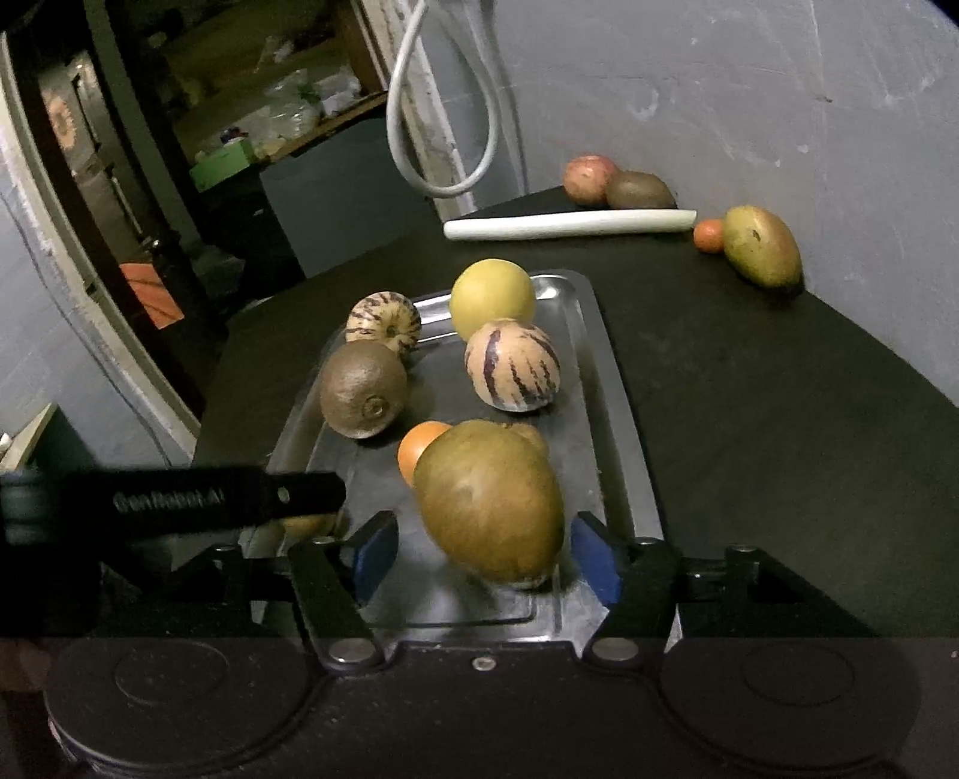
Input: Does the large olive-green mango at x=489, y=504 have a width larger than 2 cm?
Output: Yes
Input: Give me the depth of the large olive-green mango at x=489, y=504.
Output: About 0.118 m from the camera.
